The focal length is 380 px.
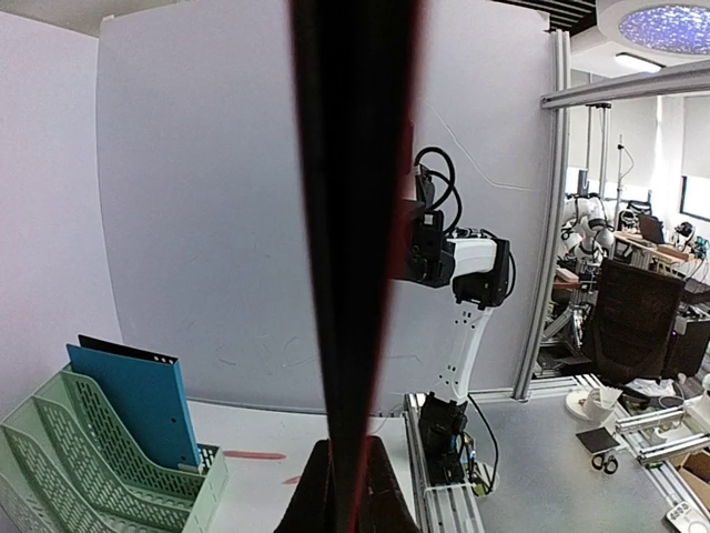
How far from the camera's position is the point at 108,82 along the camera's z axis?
0.703 metres

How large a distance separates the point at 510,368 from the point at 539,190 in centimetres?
44.8

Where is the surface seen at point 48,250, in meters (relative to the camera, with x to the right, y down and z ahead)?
(-0.602, -0.020, 0.604)

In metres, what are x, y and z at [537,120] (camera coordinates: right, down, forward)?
(0.412, -0.299, 0.699)

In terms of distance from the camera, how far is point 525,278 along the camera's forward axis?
80.1 centimetres

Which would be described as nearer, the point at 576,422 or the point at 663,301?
the point at 576,422

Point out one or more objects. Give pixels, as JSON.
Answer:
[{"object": "red folder", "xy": [355, 222]}]

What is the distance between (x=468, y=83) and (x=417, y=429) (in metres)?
0.752

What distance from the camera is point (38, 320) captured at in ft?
1.874

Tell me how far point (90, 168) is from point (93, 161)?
0.063 ft

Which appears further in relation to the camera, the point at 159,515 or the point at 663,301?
the point at 663,301

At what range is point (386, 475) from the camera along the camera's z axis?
0.072 metres

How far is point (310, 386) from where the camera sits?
35.37 inches

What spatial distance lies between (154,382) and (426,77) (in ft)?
2.436

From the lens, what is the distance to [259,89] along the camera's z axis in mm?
710

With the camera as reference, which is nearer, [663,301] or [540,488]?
[540,488]

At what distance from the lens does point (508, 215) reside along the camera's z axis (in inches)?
30.03

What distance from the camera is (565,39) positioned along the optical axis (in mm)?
621
